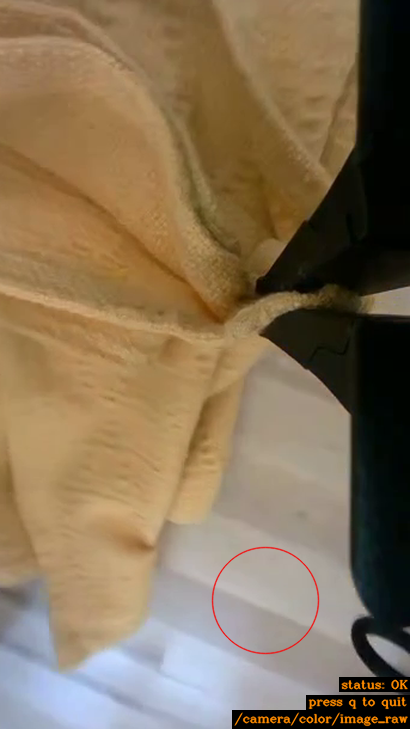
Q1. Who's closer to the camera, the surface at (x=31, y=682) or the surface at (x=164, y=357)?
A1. the surface at (x=164, y=357)

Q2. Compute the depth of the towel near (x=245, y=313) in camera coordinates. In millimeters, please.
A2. 97 millimeters

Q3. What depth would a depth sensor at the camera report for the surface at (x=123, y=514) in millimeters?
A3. 187 millimeters

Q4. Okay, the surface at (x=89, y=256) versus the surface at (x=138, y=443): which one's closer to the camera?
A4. the surface at (x=89, y=256)

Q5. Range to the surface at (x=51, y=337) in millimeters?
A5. 171 millimeters

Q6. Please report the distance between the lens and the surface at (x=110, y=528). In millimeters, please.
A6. 193 millimeters

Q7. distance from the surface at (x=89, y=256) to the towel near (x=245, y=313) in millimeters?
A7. 52 millimeters

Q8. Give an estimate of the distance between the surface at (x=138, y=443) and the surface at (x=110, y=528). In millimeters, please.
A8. 51 millimeters

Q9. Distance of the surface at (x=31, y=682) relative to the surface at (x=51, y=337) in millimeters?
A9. 286 millimeters

